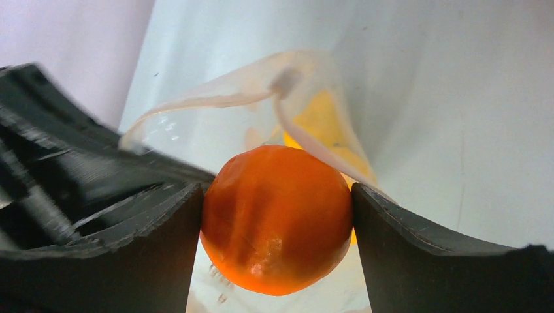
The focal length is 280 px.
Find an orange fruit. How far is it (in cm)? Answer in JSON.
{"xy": [277, 216], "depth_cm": 11.4}
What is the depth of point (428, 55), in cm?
31.4
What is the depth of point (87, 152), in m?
0.136
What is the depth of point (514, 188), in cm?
25.6
